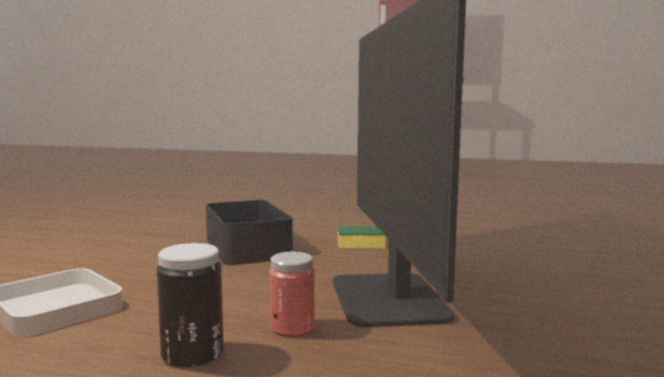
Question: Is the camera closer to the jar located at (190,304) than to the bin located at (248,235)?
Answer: Yes

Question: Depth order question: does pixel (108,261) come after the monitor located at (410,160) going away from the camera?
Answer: Yes

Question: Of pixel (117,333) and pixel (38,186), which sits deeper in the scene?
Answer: Pixel (38,186)

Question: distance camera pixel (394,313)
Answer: Approximately 82.2 cm

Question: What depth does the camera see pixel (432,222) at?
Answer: Approximately 64.9 cm

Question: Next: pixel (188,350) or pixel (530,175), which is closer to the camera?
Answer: Pixel (188,350)

